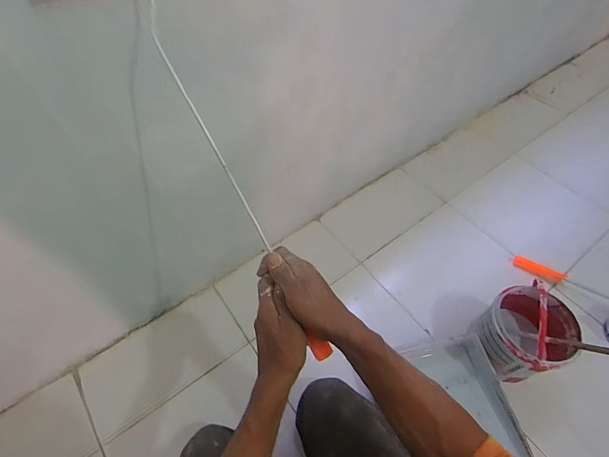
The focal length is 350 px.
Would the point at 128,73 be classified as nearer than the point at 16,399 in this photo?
Yes

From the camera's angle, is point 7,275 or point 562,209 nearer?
point 7,275

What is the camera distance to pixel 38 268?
733 mm

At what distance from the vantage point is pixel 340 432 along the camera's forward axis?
2.244 ft

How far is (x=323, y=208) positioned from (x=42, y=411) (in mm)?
900

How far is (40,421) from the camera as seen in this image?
32.22 inches

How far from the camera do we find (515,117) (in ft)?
4.957

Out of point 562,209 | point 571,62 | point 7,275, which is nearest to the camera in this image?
point 7,275

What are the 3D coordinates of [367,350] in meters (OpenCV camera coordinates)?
(0.078, 0.150, 0.430)

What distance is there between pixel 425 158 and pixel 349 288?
0.617 meters

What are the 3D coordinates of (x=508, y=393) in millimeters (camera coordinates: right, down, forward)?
(544, 439, 931)

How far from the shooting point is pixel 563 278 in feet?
3.303

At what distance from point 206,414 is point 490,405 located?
67.0 centimetres

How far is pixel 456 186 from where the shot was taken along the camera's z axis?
1264 millimetres

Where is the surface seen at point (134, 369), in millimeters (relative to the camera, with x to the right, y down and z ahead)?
(-438, 364, 902)

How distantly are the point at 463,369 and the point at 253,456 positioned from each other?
65.6 cm

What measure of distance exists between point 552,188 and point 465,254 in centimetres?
54.7

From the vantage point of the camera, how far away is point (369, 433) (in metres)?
0.643

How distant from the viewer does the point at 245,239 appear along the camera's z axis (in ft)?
3.288

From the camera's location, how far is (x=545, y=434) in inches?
34.29

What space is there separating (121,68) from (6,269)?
0.486m

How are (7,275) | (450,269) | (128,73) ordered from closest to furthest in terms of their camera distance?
1. (128,73)
2. (7,275)
3. (450,269)

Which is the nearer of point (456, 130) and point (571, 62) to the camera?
point (456, 130)
